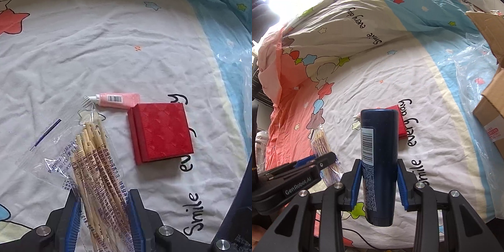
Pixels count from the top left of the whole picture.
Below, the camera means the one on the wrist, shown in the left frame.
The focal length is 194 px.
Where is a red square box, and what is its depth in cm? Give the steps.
Position in the image: (161, 133)
Opposite edges: (155, 103), (165, 159)
Size in the image = √((165 − 155)² + (159 − 103)²) = 57 px
Actual size ≈ 6.8 cm
Depth = focal length × actual size ÷ size in the image = 194 × 6.8 ÷ 57 = 23.1 cm
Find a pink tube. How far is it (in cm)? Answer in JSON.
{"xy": [115, 101], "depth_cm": 24.3}
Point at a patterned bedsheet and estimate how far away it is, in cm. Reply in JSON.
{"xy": [48, 56], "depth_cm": 25.0}
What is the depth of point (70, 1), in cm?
27.9
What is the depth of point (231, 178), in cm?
26.3
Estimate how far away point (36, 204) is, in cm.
21.2
